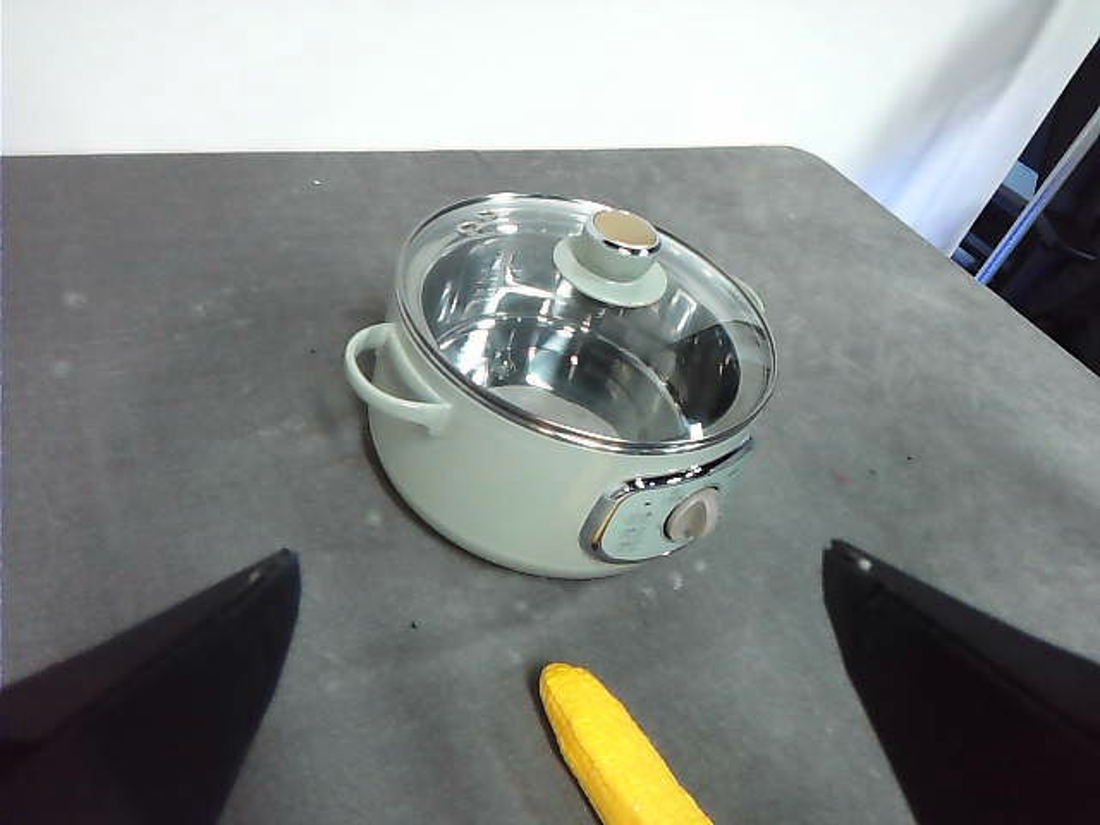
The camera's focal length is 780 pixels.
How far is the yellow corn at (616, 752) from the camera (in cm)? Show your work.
True span ≈ 3.9 cm
Endpoints: (579, 781), (643, 733)
Span in pixels = √((643 − 579)² + (781 − 733)²) = 80 px
Distance from the camera = focal length × true span / span in pixels = 780 × 3.9 / 80 = 38.0 cm
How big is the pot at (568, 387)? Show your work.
True span ≈ 21.9 cm
Endpoints: (394, 290), (730, 486)
Span in pixels = √((730 − 394)² + (486 − 290)²) = 389 px
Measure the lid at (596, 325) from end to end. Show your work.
True span ≈ 23.4 cm
Endpoints: (399, 269), (773, 376)
Span in pixels = √((773 − 399)² + (376 − 269)²) = 389 px
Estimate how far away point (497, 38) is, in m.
0.803
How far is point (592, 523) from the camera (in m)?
0.425
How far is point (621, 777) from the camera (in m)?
0.371
